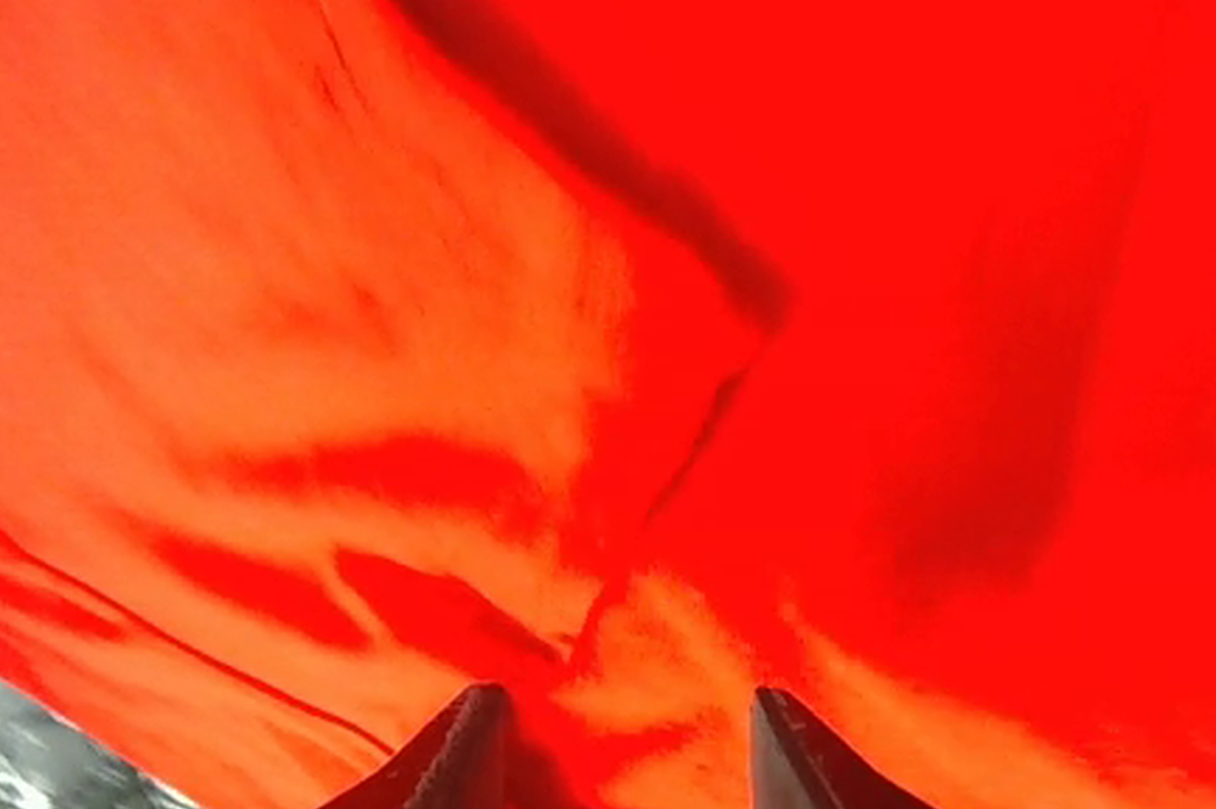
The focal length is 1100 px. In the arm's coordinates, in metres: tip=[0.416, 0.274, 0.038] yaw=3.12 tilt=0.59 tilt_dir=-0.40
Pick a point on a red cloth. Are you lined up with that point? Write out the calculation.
Red cloth: at (953, 313)
Spot straight below the gripper: (715, 604)
Offset right in the image ≈ 0.028 m
Offset up in the image ≈ 0.054 m
Image right, in the arm's axes = (cos(yaw), sin(yaw)) = (cos(3.12), sin(3.12)) = (-1.000, 0.022)
Image up, in the arm's axes = (-sin(yaw), cos(yaw)) = (-0.022, -1.000)
Move = offset right × image right + offset up × image up = 0.028 × (-1.000, 0.022) + 0.054 × (-0.022, -1.000) = (-0.029, -0.053) m
Goal = tip + move = (0.416, 0.274) + (-0.029, -0.053) = (0.387, 0.221) m
Distance to move = √((-0.029)² + (-0.053)²) = 0.060 m
Lined up (within 0.02 m)? 0.060 ≥ 0.02, so no
